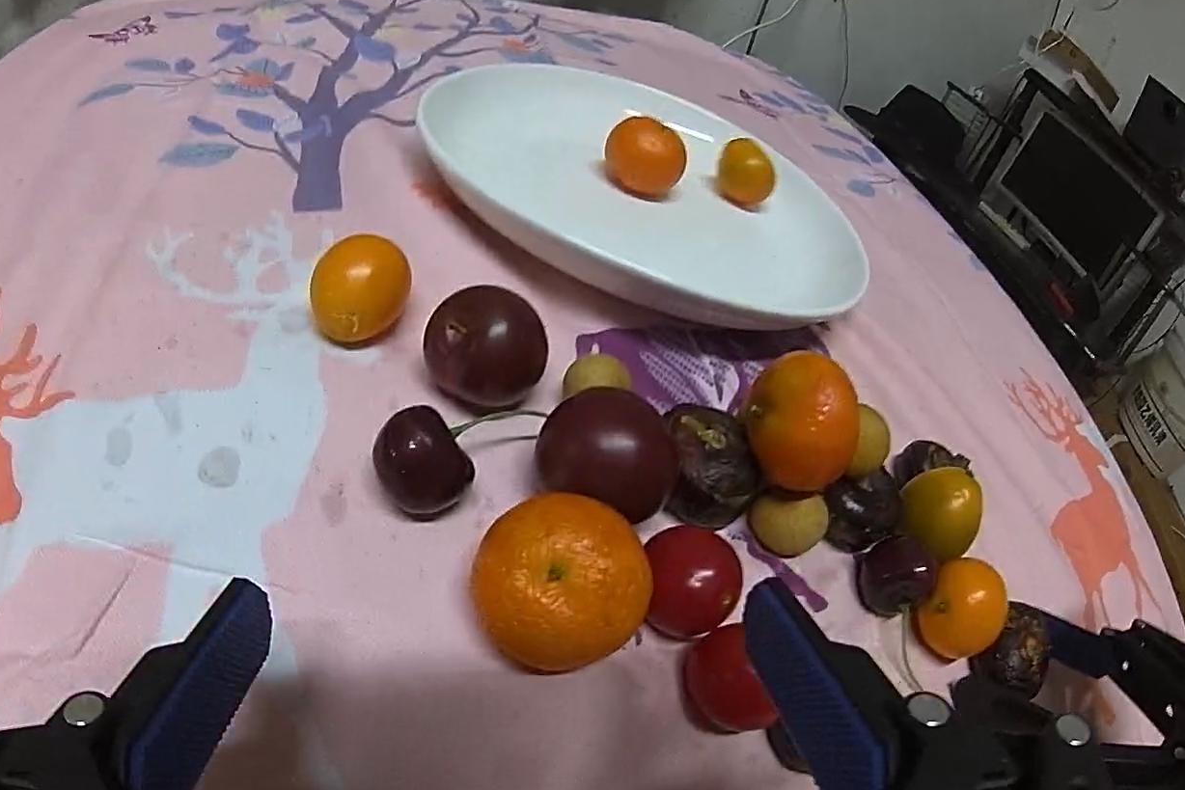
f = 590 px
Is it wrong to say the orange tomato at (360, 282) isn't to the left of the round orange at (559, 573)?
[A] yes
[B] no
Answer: [A] yes
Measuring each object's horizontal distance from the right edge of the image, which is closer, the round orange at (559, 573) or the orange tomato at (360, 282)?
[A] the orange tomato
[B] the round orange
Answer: [B] the round orange
